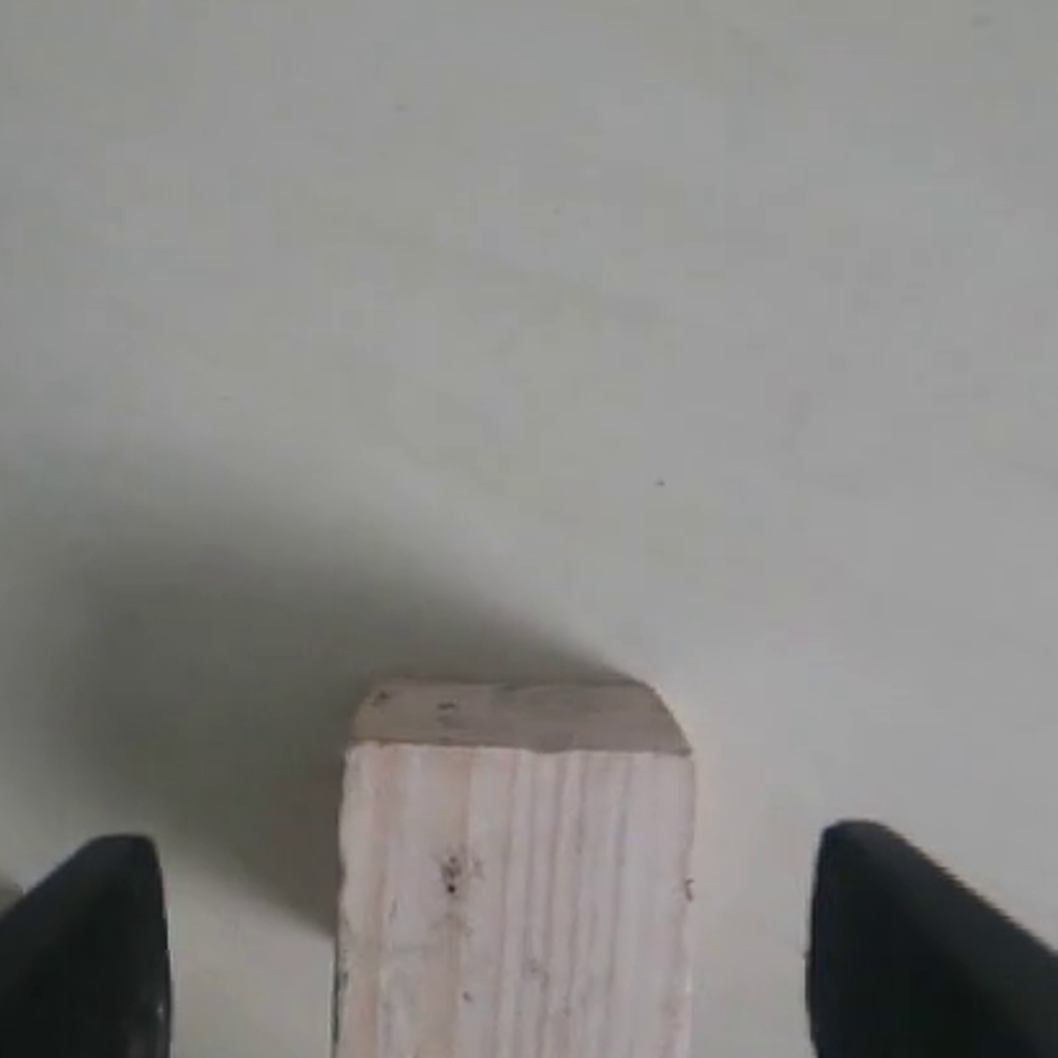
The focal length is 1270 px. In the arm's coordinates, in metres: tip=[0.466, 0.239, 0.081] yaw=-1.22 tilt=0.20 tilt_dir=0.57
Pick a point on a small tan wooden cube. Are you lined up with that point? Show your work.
Small tan wooden cube: at (514, 819)
Where the gripper would land: (495, 768)
Gap right in the image ≈ 0.003 m
Gap up in the image ≈ -0.007 m
Image right, in the arm's axes = (cos(yaw), sin(yaw)) = (cos(-1.22), sin(-1.22)) = (0.344, -0.939)
Image up, in the arm's axes = (-sin(yaw), cos(yaw)) = (0.939, 0.344)
Move = gap right · image right + gap up · image up = 0.003 · (0.344, -0.939) + (-0.007) · (0.939, 0.344) = (-0.006, -0.005) m
New position = tip + move = (0.466, 0.239) + (-0.006, -0.005) = (0.460, 0.234) m
Length of the move = √((-0.006)² + (-0.005)²) = 0.008 m
Lined up (within 0.02 m)? 0.008 < 0.02, so yes
